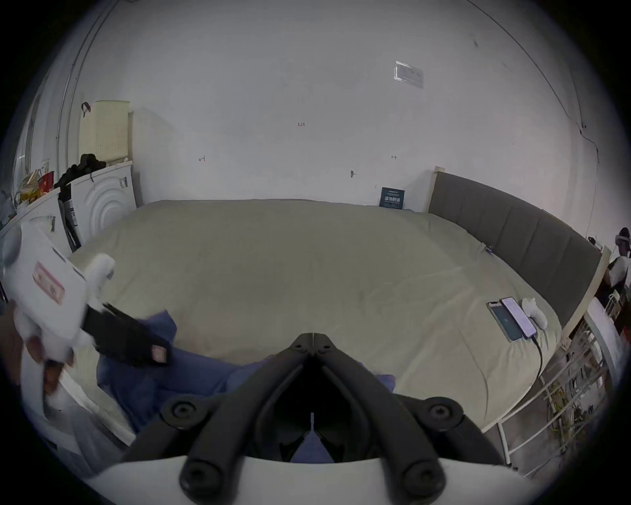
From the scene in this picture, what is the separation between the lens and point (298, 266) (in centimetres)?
46.7

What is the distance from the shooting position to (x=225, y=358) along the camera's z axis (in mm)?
242

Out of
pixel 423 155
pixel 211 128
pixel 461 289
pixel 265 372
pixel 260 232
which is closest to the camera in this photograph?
pixel 265 372

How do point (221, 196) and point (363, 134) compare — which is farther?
point (221, 196)

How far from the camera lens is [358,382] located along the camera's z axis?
0.198 feet

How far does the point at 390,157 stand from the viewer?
1062 mm

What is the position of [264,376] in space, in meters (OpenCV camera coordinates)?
(-0.021, 0.051, 0.064)

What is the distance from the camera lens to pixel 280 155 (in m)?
1.030

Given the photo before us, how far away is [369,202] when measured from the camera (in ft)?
3.969

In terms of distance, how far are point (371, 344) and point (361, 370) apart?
10.20 inches

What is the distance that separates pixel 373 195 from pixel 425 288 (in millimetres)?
906

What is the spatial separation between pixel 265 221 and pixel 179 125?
1.021 m

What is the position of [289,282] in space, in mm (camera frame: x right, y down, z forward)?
(-59, 65, 413)

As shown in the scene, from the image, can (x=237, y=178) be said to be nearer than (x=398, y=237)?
No

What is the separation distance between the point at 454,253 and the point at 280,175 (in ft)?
3.368

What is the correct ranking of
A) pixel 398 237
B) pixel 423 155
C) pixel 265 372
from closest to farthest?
1. pixel 265 372
2. pixel 398 237
3. pixel 423 155

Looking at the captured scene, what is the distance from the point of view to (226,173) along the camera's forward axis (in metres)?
1.048

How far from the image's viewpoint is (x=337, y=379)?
0.215 feet

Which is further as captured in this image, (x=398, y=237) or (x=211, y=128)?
(x=211, y=128)

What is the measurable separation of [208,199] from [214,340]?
1.147 meters

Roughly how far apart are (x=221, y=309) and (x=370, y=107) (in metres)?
1.275

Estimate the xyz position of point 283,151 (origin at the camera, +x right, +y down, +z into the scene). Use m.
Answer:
(-0.198, -0.617, 1.018)

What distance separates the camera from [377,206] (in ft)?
4.018
